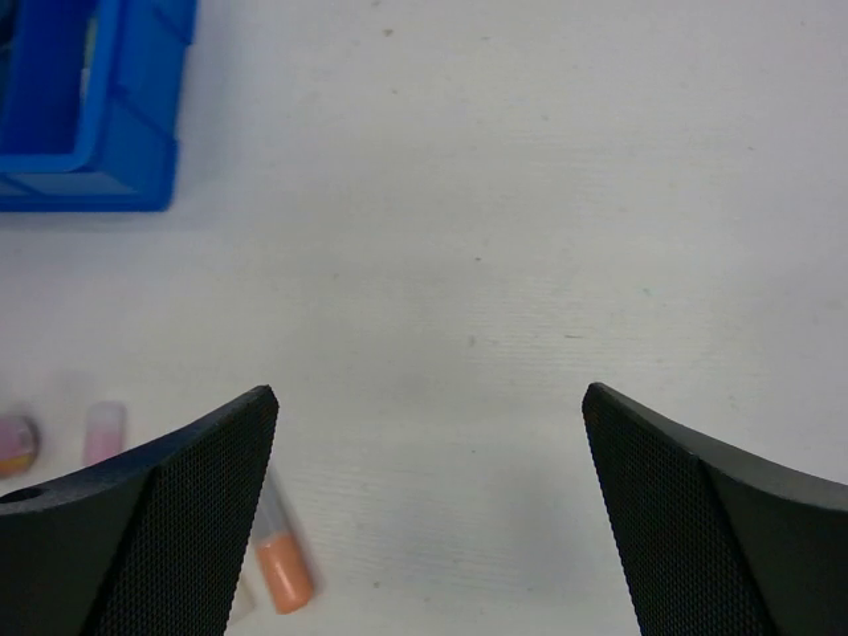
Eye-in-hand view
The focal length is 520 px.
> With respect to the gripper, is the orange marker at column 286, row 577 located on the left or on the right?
Left, no doubt.
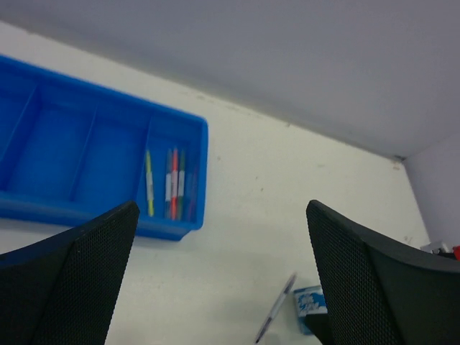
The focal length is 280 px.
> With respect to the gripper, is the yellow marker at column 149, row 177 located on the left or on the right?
Left, no doubt.
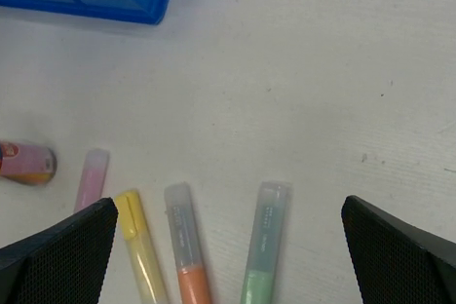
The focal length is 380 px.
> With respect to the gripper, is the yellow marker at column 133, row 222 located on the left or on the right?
Left, no doubt.
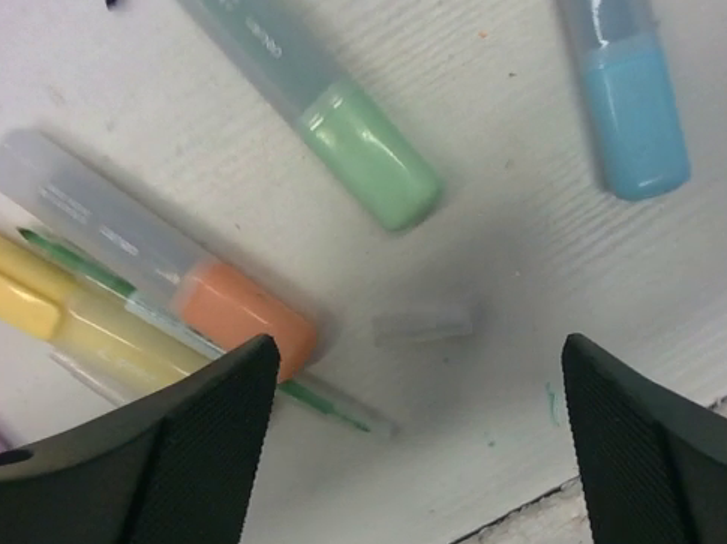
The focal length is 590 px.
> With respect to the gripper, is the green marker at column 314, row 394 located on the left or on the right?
Left, no doubt.
